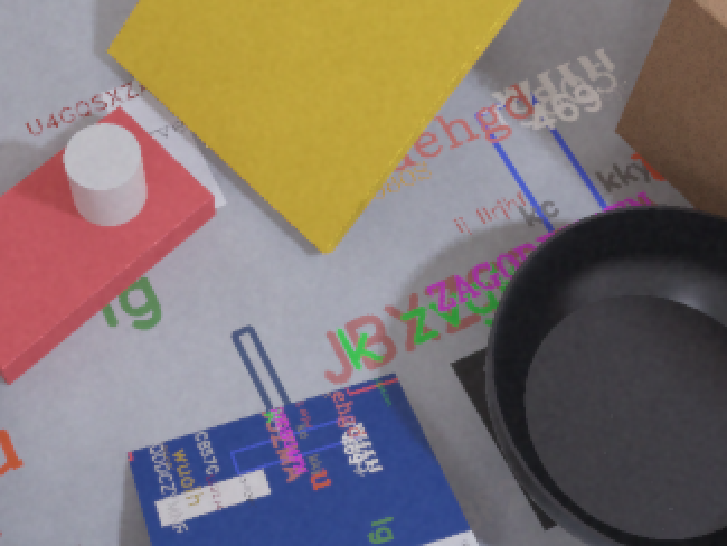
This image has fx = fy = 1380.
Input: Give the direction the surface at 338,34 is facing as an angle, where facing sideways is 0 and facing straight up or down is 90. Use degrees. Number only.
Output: 50
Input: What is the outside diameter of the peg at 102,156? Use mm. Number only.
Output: 28
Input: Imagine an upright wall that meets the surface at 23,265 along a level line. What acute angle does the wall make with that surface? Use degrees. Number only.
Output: 90
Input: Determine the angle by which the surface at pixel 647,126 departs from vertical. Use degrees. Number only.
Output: 0
